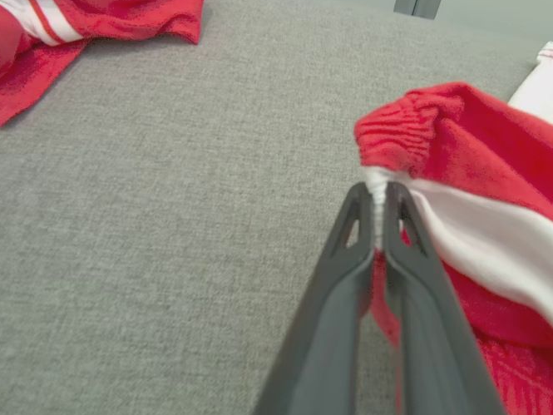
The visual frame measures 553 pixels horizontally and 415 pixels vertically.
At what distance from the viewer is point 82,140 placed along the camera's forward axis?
20.1cm

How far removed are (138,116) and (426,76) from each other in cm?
17.5

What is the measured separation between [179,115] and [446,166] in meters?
0.151

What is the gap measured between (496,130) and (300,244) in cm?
9.0

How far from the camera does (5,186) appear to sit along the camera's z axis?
7.23 inches

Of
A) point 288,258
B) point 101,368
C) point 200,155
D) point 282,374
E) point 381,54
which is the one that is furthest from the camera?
point 381,54

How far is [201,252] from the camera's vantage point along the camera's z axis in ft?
0.543

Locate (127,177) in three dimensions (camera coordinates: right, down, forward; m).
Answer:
(-0.061, -0.013, 0.188)

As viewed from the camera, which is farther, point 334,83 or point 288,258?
point 334,83

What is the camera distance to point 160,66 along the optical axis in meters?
0.240

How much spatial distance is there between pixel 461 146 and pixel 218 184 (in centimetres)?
11.4

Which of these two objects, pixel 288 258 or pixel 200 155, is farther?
pixel 200 155

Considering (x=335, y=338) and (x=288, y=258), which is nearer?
(x=335, y=338)

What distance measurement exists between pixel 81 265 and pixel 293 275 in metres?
0.074

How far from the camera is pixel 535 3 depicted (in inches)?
22.23

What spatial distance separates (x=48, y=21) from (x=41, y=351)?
0.169 meters

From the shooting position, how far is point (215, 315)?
0.151m

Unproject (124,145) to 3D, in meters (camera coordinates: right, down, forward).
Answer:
(-0.067, -0.028, 0.199)

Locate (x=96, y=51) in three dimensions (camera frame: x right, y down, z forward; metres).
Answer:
(-0.099, -0.088, 0.245)

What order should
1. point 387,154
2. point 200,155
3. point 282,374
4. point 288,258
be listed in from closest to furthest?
point 282,374, point 387,154, point 288,258, point 200,155

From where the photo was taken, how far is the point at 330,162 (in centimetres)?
19.6

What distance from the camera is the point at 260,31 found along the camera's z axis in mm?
277

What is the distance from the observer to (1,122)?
20.0 cm
